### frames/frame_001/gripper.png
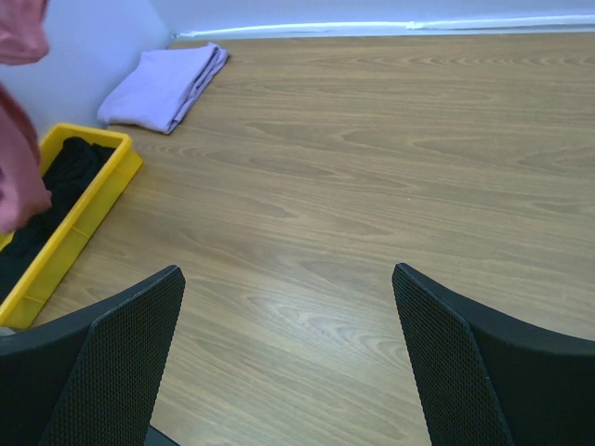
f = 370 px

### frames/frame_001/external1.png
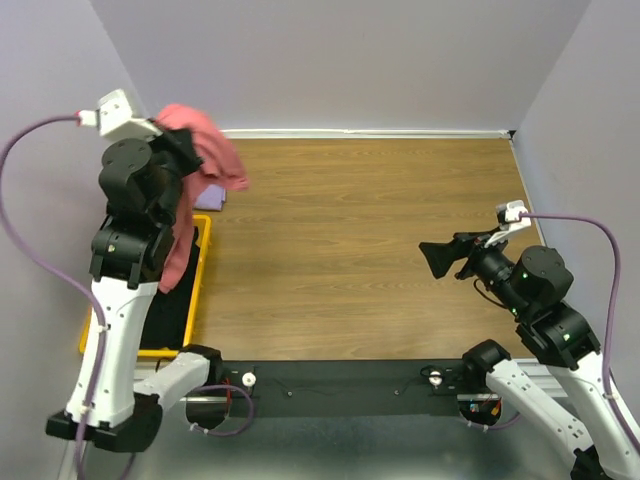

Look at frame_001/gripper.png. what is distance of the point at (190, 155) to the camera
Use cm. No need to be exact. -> 64
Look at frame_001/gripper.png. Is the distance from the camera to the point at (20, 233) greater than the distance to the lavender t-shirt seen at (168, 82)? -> no
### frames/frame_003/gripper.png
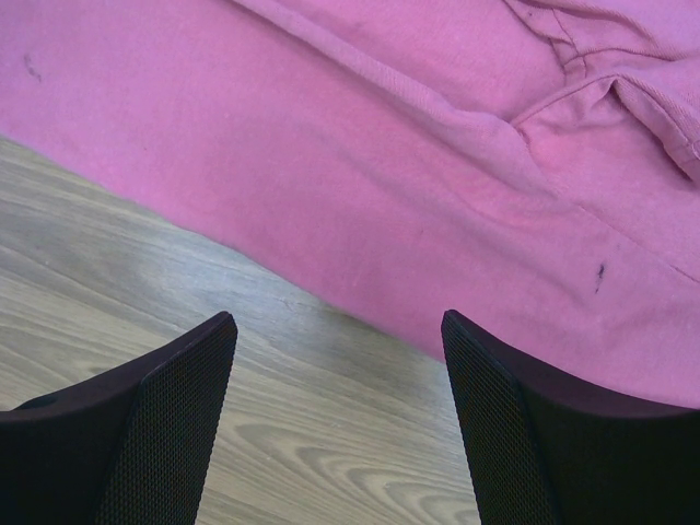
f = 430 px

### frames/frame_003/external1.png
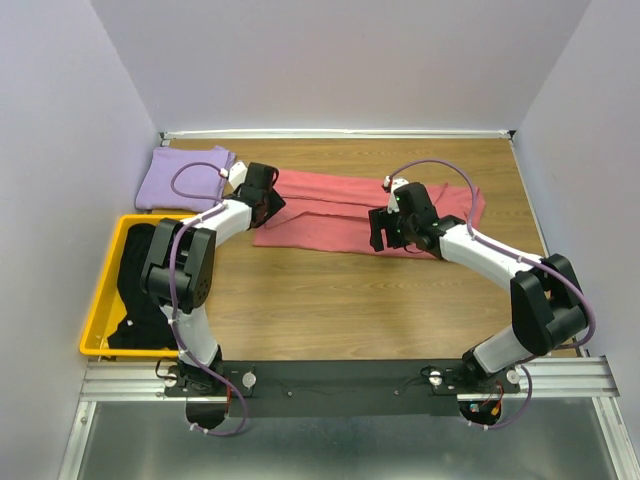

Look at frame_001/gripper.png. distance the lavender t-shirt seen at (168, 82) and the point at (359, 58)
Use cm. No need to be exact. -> 39
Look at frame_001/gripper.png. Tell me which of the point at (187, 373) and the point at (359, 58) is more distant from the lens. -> point at (359, 58)
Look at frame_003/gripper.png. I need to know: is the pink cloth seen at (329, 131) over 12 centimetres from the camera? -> yes
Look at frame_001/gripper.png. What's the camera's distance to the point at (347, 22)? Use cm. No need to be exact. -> 70
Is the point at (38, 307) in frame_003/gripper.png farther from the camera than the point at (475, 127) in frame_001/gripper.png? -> no
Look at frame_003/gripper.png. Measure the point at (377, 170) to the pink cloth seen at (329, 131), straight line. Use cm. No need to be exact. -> 3
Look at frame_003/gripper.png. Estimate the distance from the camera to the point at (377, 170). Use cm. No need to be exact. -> 20
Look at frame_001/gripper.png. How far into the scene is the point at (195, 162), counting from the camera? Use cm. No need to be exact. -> 63
